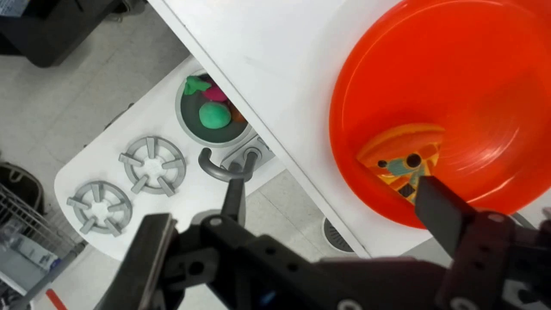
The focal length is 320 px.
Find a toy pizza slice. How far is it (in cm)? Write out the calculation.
Location: (398, 155)
Edge pixels: (383, 181), (427, 124)
Span in pixels = sqrt((427 - 383)**2 + (181 - 124)**2) = 72 px
True span ~ 5.4 cm
Depth = focal length * true span / span in pixels = 320 * 5.4 / 72 = 24.0 cm
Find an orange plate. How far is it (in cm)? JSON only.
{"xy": [446, 68], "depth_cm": 23.5}
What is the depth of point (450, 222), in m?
0.132
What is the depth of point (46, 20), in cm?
35.0
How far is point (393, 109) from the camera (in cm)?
24.7
